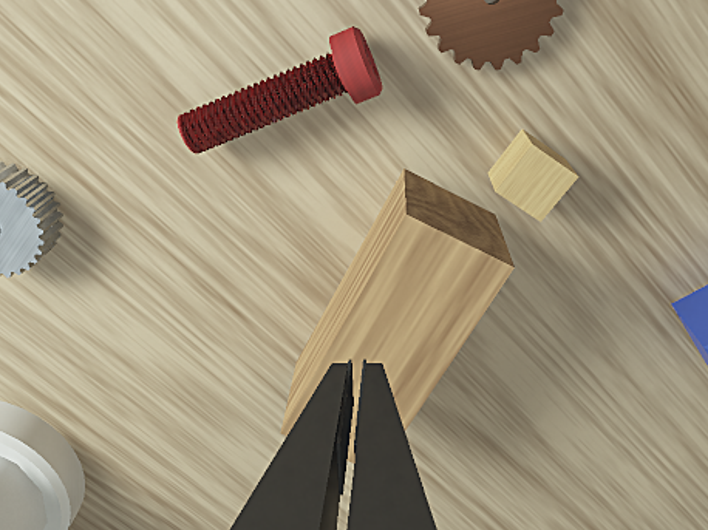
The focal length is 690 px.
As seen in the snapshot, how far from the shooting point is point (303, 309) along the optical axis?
0.30 meters

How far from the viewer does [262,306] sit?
0.30 meters

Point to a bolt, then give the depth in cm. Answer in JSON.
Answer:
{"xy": [285, 95], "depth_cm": 24.0}

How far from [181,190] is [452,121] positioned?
110 millimetres

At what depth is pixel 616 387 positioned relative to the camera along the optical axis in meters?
0.31

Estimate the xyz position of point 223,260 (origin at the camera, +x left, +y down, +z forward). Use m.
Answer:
(0.054, -0.002, 0.290)

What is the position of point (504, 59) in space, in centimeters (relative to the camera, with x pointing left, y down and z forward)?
(-5.3, -7.3, 24.2)

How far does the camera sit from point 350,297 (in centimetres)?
25.5

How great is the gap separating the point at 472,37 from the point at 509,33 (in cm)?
1.3

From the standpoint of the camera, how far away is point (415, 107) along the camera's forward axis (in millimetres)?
258

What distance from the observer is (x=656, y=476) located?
12.97 inches

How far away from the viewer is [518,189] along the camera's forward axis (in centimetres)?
24.8

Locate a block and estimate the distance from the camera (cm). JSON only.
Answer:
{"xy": [407, 297], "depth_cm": 23.9}

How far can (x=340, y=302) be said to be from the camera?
10.62 inches
